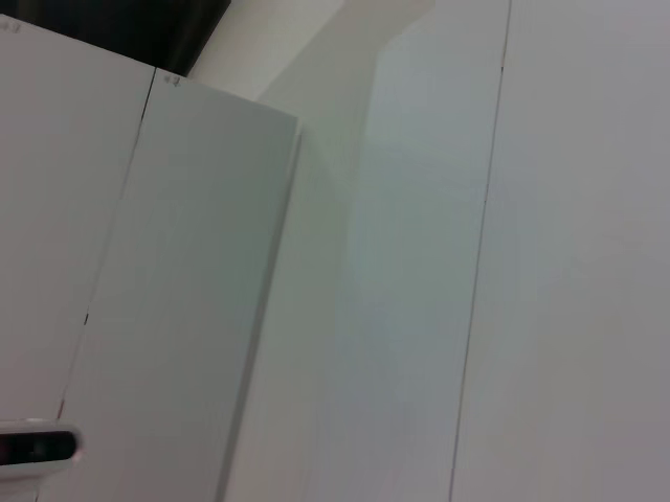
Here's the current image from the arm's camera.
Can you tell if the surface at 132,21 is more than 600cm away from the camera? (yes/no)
no
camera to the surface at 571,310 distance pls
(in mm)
Depth: 617mm.
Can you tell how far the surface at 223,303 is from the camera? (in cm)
That's 136.4cm.
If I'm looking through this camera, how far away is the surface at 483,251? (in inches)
Roughly 29.9in from the viewpoint.
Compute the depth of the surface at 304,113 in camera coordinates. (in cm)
I'd say 146.7cm.
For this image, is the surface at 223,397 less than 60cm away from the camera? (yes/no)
no
